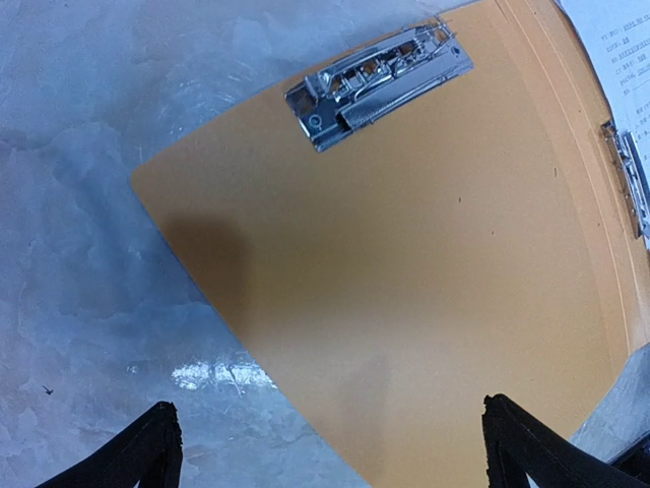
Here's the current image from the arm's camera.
In gripper coordinates, the offset from the fingertips to the metal clip at column 339, row 99 is one centimetre to the right, eight centimetres up and nine centimetres forward.
